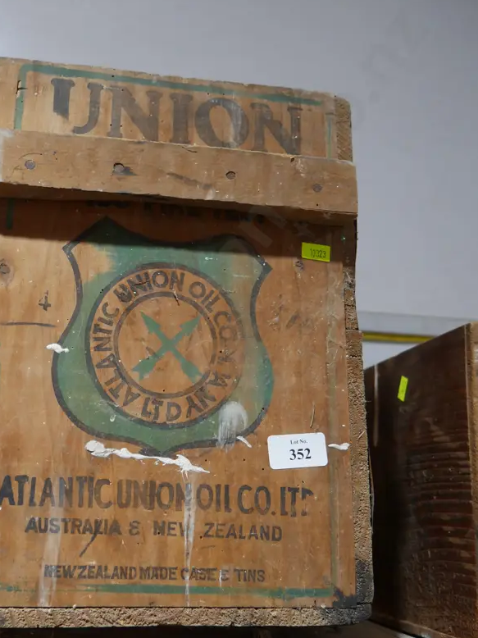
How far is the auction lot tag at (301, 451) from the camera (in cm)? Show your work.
Edges: (268, 453), (326, 448)
Actual size ≈ 3.7 cm
Size in pixels = √((326 − 268)² + (453 − 448)²) = 58 px
Focal length ≈ 680 px
Distance = focal length × actual size / size in pixels = 680 × 3.7 / 58 = 43.4 cm
